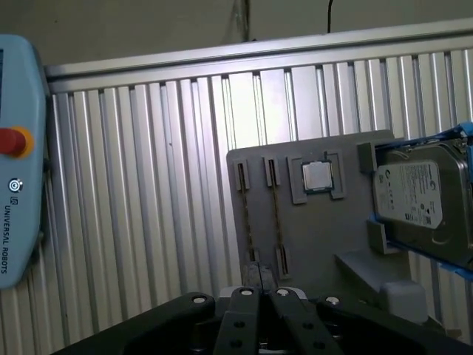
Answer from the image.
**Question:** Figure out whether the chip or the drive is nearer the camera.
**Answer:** the drive

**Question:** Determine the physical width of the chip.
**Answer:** 33 mm

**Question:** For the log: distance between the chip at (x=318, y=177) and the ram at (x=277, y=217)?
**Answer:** 68 mm

